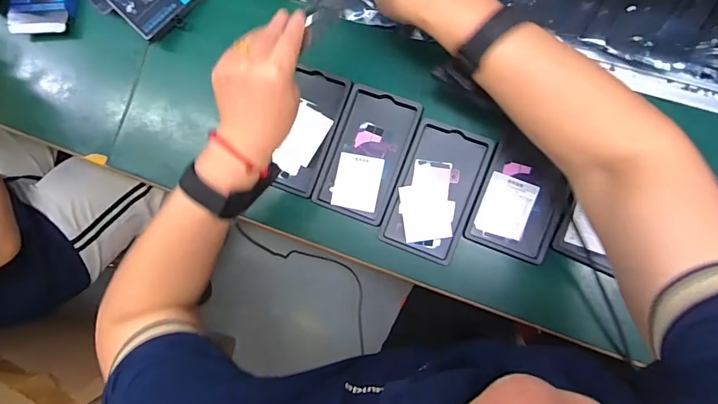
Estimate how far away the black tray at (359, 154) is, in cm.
50.0
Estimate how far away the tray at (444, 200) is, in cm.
48.7
